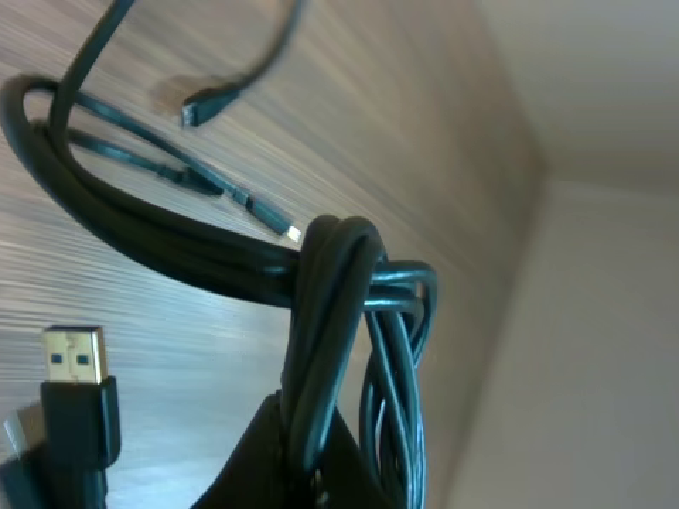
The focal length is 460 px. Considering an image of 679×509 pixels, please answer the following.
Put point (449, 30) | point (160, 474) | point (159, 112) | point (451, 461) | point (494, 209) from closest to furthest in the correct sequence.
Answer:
1. point (159, 112)
2. point (160, 474)
3. point (449, 30)
4. point (494, 209)
5. point (451, 461)

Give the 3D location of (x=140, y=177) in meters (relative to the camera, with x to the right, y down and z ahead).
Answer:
(-0.100, -0.039, 0.222)

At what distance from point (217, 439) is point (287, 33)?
0.268m

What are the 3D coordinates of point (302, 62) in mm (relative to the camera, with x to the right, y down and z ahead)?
(-24, -121, 290)

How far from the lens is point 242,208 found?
0.915 ft

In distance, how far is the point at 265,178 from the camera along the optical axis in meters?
0.288

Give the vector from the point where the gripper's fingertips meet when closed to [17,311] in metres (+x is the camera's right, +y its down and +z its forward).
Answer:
(-0.134, -0.009, 0.096)

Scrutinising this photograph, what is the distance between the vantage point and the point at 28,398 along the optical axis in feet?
0.666

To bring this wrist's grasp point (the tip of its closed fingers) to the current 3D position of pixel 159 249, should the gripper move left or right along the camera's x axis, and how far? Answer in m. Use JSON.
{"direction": "left", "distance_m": 0.026}

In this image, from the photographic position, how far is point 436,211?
1.580 feet

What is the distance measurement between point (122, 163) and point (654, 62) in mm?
533

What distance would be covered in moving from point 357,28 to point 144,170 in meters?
0.188

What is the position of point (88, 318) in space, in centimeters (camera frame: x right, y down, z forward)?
(-12.4, 3.2, 21.7)

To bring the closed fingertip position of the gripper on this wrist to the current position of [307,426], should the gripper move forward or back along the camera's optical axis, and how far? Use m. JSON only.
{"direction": "back", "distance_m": 0.025}

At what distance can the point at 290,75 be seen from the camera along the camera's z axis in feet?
0.934

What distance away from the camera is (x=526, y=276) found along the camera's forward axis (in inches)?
31.32

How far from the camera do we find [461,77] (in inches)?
18.01

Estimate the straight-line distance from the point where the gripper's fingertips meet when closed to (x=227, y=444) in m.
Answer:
0.253

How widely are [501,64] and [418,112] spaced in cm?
17.9

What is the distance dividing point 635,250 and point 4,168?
90.5cm

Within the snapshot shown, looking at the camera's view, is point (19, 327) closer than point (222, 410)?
Yes

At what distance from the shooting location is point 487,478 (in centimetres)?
83.2

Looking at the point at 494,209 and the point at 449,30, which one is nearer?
the point at 449,30

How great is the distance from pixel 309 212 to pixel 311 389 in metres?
0.263

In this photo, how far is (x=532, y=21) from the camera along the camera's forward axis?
1.602 ft

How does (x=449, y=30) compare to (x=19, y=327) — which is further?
(x=449, y=30)

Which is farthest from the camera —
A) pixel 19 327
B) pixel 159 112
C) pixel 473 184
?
pixel 473 184
